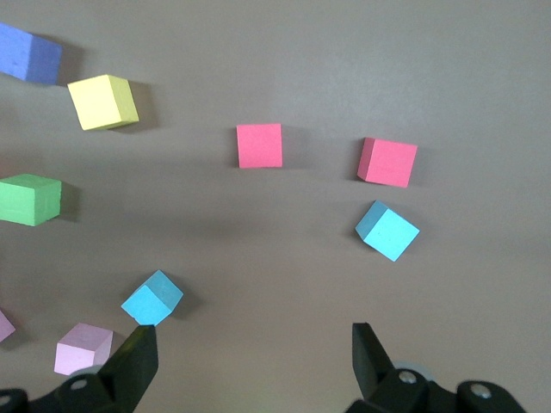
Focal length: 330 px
Q1. Can you tell me whether the pink block at (259, 141) is within 80 centimetres of the gripper's fingertips in a straight line? Yes or no?
A1. Yes.

Q2. Which side of the image would the pink block at (259, 141) move toward on its way to the small pink foam cube at (387, 159), the left or the right?
A2. Right.

Q3. Going by the image alone, is the pink block at (259, 141) on the right or the left of the blue block at (383, 230)?
A3. Left.

Q4. The blue block at (383, 230) won't move. To reach it, does the pink block at (259, 141) go up or down in the image?
A4. Down.

Q5. which way vertically in the image should the gripper go to back away from the small pink foam cube at (387, 159), down or up?
A5. Down.

